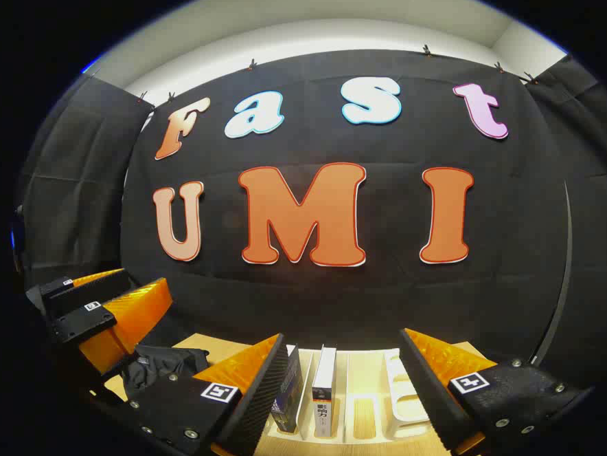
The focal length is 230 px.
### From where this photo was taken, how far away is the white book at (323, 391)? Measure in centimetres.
25.0

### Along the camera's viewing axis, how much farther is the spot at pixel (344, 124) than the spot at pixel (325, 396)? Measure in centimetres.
32.6

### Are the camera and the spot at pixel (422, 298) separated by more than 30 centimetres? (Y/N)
Y.

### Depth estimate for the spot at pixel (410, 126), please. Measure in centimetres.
53.0

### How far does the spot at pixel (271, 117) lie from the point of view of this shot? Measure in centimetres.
64.0

